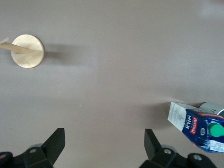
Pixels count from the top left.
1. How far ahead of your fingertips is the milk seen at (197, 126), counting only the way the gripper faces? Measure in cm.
Roughly 17.4 centimeters.
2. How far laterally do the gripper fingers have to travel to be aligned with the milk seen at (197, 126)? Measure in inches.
About 8.9 inches right, I think.
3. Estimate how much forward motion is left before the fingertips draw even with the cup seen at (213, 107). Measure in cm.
27.3 centimeters or so.
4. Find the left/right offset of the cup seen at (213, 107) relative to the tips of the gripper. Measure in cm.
Best guess: 33.7 centimeters right.
